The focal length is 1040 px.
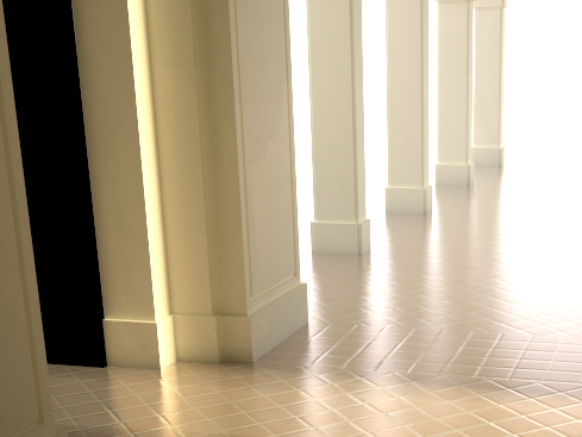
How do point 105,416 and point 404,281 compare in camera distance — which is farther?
point 404,281

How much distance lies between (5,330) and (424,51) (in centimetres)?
1265

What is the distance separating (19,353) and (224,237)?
132 inches

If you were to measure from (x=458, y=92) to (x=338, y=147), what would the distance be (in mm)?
7678

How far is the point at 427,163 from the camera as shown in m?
18.2

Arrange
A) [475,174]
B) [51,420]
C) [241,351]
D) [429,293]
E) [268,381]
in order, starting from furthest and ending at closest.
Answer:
1. [475,174]
2. [429,293]
3. [241,351]
4. [268,381]
5. [51,420]

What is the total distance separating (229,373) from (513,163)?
17.6 metres

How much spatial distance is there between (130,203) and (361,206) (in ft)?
19.1

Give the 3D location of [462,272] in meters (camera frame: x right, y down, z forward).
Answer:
(2.16, 0.66, 13.14)

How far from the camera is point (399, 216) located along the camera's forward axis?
17.9 metres

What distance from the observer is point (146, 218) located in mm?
9255

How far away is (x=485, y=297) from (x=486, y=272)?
1399 mm

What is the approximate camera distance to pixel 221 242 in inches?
373

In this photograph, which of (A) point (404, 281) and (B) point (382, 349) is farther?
(A) point (404, 281)

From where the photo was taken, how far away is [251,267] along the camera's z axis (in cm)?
959

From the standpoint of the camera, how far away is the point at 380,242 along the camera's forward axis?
50.6ft

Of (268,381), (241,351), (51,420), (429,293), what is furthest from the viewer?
(429,293)

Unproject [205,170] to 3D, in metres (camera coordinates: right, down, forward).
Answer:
(-0.73, -0.39, 9.39)

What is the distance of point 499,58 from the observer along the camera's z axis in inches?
977

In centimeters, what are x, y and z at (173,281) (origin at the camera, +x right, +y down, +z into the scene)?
(-106, 58, 960)

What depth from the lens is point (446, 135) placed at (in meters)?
21.7

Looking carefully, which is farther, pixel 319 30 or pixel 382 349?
pixel 319 30

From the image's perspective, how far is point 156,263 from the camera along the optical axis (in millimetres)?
9410
